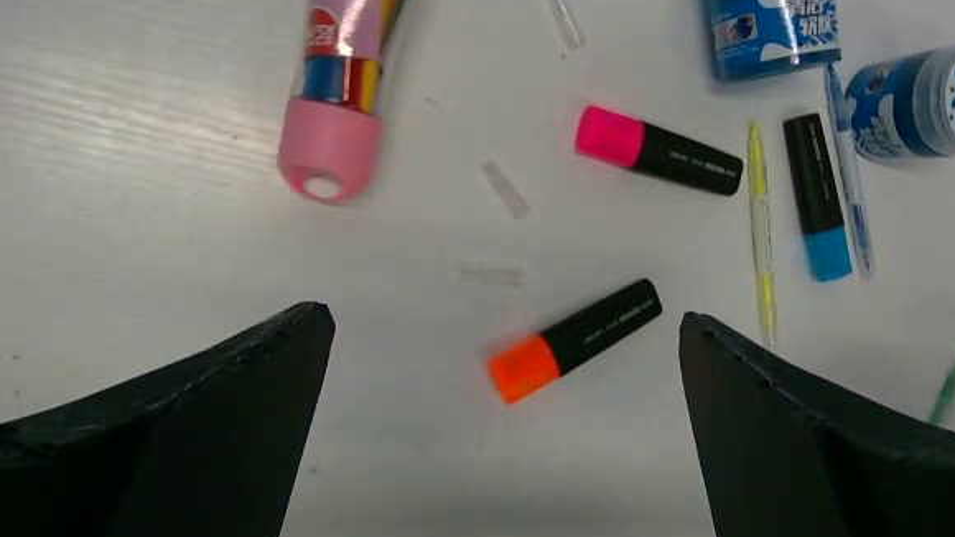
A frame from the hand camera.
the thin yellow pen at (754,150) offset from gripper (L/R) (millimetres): 142 to the right
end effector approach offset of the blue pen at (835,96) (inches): 10.0
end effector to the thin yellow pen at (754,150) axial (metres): 0.215
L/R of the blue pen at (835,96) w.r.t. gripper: right
